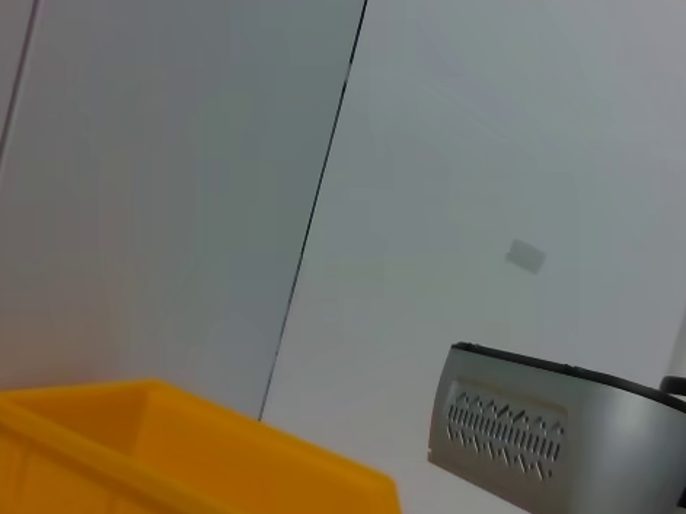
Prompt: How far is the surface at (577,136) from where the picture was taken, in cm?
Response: Maybe 74.8 cm.

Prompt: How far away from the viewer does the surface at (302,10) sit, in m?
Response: That's 0.698 m.

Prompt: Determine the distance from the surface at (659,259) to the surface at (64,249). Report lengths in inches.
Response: Estimated: 18.5 in.

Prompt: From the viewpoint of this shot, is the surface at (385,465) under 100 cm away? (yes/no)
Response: Yes.

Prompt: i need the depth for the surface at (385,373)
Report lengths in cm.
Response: 79.7 cm or so.

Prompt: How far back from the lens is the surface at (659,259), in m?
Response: Looks like 0.728 m.

